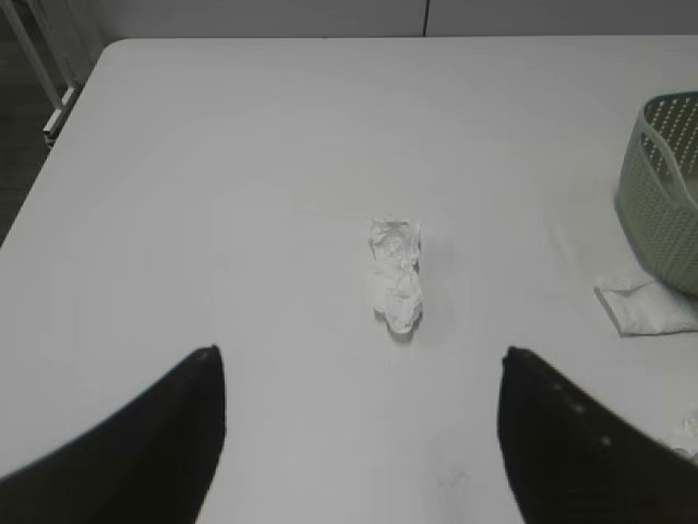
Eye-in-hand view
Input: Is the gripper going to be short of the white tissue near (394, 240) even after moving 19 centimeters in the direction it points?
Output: Yes.
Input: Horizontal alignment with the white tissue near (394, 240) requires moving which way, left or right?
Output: Hmm, right.
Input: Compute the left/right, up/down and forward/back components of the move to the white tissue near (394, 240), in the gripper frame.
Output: Move 3.1 centimeters right, 7.5 centimeters down and 29.0 centimeters forward.
